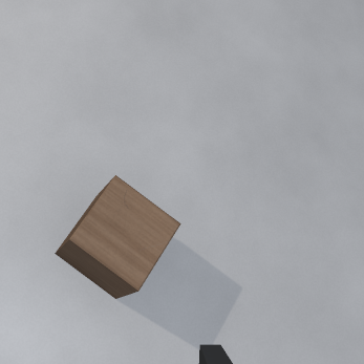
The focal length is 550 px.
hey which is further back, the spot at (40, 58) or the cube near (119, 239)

spot at (40, 58)

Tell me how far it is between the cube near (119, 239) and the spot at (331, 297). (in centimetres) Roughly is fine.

12

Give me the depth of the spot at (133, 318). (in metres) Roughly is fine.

0.24

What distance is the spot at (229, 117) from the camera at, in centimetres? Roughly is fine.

29

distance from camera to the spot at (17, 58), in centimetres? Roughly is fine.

25

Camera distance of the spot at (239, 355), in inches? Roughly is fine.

10

